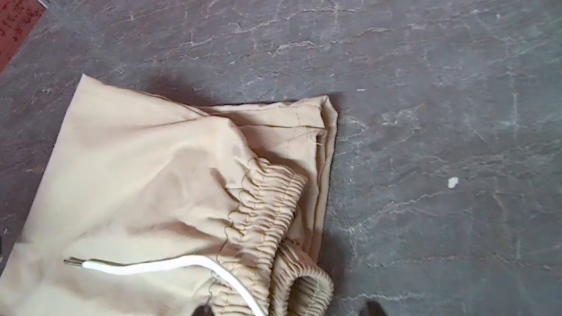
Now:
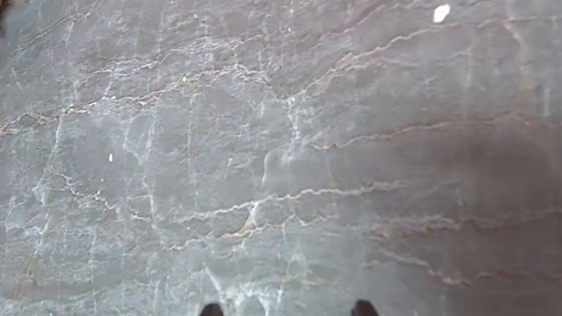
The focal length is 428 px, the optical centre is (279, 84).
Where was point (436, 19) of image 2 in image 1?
[449, 186]
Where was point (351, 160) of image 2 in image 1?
[392, 276]
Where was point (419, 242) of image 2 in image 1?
out of view
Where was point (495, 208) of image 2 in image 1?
out of view
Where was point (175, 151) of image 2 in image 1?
hidden
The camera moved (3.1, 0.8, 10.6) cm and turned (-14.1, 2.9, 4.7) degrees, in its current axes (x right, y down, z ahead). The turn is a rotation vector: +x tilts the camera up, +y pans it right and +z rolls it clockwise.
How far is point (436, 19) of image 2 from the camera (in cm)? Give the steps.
Match in image 1: (449, 186)
Lens distortion: small, but non-square pixels can throw off triangulation
Estimated depth ≈ 16.9 cm
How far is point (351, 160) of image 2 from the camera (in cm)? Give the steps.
Match in image 1: (392, 276)
Lens distortion: small, but non-square pixels can throw off triangulation
Estimated depth ≈ 16.5 cm
